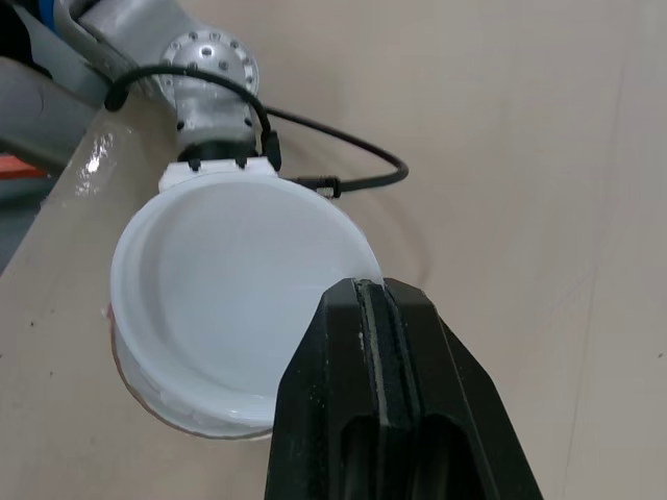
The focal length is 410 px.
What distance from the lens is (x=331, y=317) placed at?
2.80 inches

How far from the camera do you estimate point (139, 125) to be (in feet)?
0.910

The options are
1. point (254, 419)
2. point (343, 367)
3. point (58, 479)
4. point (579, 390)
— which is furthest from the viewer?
point (579, 390)

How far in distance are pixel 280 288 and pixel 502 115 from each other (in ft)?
0.982

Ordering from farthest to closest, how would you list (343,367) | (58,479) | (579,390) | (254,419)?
1. (579,390)
2. (58,479)
3. (254,419)
4. (343,367)

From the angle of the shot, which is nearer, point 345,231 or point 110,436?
point 345,231

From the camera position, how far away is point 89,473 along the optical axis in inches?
8.57

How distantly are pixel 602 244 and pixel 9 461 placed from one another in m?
0.420

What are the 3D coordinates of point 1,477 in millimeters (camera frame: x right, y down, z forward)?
(-175, 117, 211)

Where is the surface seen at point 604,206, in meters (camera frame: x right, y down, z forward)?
(0.224, -0.039, 0.333)

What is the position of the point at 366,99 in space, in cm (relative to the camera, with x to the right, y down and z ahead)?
(2.3, -11.7, 30.8)

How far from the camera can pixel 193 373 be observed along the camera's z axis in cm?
10.3

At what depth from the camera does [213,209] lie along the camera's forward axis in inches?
4.17

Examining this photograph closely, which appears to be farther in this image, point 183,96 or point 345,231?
point 183,96

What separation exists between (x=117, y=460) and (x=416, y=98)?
12.42 inches

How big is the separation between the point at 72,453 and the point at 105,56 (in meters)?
0.223

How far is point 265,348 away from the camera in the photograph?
108mm

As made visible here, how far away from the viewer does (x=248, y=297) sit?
0.109 m

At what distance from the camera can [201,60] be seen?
0.730ft

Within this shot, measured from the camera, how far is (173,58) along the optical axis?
22.3 centimetres

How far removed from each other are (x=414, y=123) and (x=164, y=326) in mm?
261

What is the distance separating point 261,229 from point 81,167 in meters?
0.220
